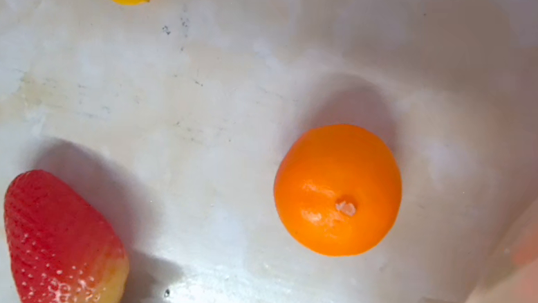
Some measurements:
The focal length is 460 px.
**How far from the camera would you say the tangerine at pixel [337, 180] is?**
Along the camera's viewing axis, the tangerine at pixel [337, 180] is 6.1 inches out.

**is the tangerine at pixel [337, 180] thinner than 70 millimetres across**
yes

